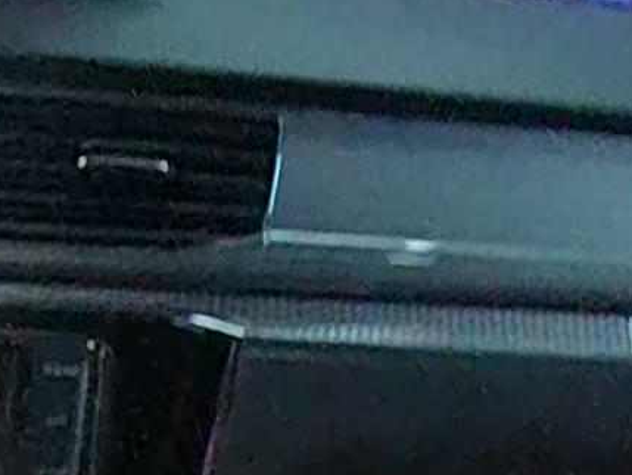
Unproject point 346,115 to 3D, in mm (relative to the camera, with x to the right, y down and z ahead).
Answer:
(12, -47, 394)

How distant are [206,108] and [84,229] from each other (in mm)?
64

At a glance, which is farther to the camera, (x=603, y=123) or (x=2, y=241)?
(x=603, y=123)

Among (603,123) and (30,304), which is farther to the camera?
(603,123)

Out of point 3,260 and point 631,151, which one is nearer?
point 3,260

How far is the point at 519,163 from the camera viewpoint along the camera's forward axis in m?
0.405

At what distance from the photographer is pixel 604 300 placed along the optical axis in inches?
15.82

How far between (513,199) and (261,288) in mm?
105

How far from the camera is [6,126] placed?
1.215 ft

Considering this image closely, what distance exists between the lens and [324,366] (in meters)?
0.380

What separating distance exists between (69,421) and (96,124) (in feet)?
0.348

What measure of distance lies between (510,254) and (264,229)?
0.097 meters

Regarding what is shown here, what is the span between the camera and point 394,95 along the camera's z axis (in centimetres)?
40.2

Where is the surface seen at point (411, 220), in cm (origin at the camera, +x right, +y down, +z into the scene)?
(3.7, -0.7, 39.3)

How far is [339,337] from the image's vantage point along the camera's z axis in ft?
1.244

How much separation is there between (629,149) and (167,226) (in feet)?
0.616

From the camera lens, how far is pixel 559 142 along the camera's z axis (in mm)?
409

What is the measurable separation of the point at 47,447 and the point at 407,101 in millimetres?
186

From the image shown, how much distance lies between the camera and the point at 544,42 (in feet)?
1.851

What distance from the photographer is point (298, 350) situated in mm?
376

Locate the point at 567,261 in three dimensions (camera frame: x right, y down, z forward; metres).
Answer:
(0.098, 0.009, 0.402)
